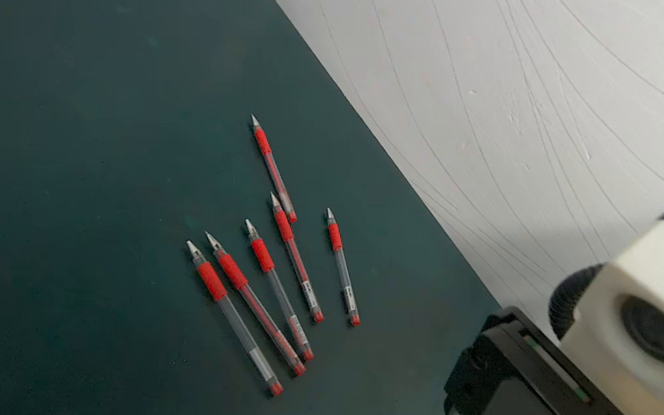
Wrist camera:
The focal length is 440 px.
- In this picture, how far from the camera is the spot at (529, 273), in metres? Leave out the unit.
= 0.646
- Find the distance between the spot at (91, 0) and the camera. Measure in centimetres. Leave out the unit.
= 48.3
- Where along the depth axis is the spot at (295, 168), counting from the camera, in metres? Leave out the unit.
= 0.526
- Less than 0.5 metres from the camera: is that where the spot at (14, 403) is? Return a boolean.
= true
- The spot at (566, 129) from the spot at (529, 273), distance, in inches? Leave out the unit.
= 8.4
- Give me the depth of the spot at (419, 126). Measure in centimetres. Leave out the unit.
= 71.2
